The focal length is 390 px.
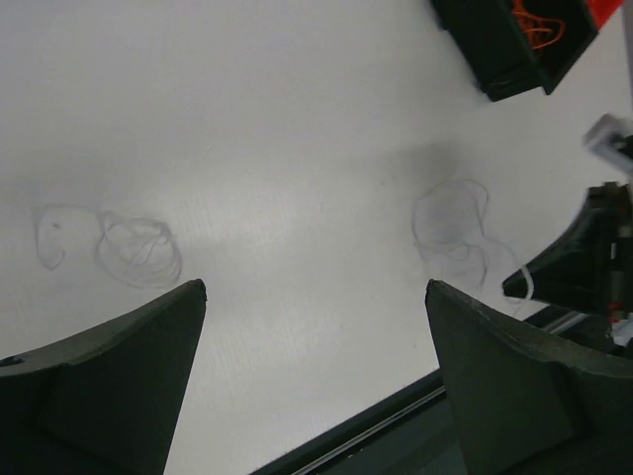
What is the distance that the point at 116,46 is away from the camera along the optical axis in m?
0.306

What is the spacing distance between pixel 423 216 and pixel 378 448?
26.6 centimetres

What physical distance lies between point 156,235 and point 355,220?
19.3 centimetres

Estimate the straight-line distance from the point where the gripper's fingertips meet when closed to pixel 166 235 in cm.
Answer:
22.1

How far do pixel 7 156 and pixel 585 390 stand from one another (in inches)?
14.08

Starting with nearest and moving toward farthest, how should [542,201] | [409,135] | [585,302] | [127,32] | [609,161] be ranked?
[609,161] → [127,32] → [585,302] → [409,135] → [542,201]

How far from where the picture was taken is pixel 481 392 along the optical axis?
99mm

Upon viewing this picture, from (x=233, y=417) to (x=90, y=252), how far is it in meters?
0.193

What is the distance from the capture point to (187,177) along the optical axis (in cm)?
33.3

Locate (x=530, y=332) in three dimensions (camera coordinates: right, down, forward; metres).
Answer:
(0.051, 0.021, 0.092)

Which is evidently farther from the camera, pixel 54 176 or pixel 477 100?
pixel 477 100

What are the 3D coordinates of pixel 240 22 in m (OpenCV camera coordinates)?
(-0.071, -0.200, 0.347)

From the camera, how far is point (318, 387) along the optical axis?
396 mm

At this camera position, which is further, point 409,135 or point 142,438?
point 409,135

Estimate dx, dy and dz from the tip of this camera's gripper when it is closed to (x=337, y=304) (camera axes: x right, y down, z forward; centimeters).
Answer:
(2.1, 4.5, 25.2)

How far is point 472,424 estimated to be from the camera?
10.5 cm

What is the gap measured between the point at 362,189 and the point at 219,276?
17.1 cm

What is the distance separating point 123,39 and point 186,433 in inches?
13.26

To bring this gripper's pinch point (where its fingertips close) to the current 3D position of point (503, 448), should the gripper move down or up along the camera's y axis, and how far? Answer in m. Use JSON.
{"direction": "down", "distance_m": 0.029}

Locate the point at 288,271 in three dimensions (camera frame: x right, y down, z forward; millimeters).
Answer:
(-30, 27, 377)

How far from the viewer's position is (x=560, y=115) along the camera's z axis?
21.26 inches

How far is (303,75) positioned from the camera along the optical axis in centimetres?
37.5

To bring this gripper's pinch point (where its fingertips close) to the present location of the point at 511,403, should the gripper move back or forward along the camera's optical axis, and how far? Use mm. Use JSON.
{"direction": "back", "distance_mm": 66}

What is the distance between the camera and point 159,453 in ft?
0.352

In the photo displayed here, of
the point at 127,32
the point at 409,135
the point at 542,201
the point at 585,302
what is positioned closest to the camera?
the point at 127,32

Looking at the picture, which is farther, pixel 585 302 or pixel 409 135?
pixel 409 135

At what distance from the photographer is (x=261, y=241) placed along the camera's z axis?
364 mm
